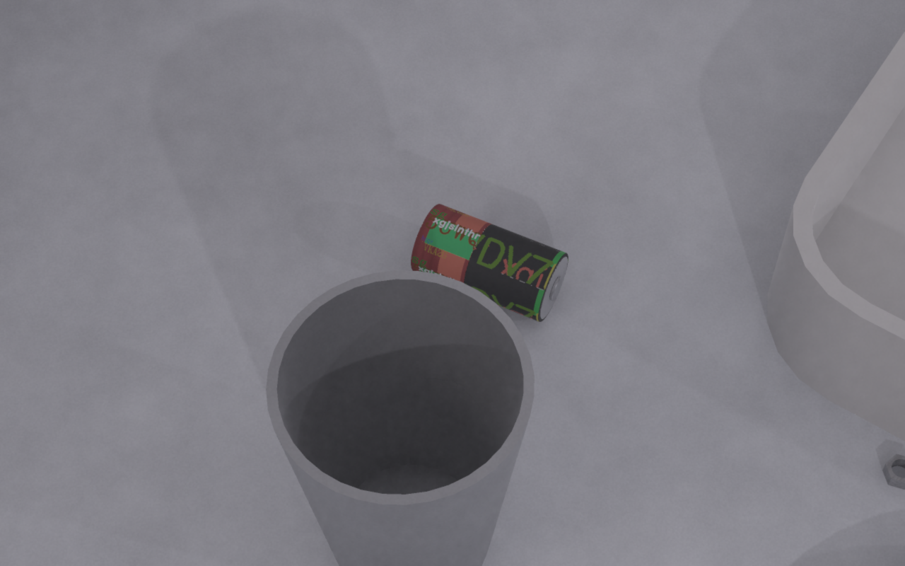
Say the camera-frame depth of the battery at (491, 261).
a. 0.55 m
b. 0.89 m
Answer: a
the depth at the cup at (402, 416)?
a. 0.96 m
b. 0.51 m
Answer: b
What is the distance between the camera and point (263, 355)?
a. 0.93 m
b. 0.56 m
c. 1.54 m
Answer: b
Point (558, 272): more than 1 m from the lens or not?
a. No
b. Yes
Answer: a
